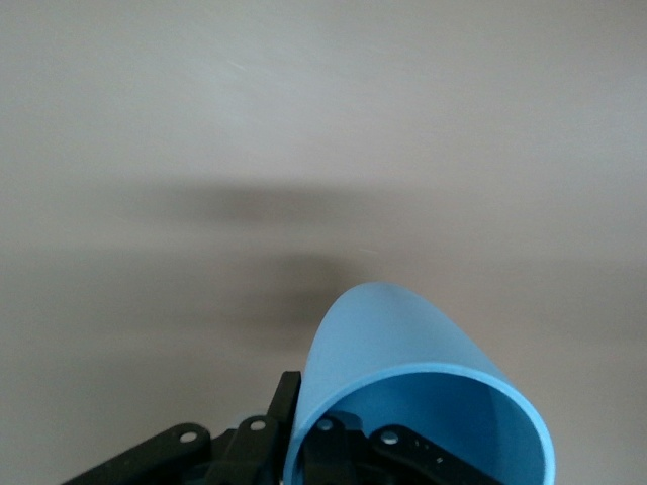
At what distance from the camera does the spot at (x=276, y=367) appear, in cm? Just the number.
36.5
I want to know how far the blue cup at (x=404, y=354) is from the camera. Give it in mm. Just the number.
116
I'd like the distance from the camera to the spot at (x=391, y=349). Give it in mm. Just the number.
121
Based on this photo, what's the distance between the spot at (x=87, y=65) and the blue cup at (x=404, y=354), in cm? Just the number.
29.8
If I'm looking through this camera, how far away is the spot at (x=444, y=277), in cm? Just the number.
35.9
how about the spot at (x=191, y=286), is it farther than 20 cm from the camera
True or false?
True.
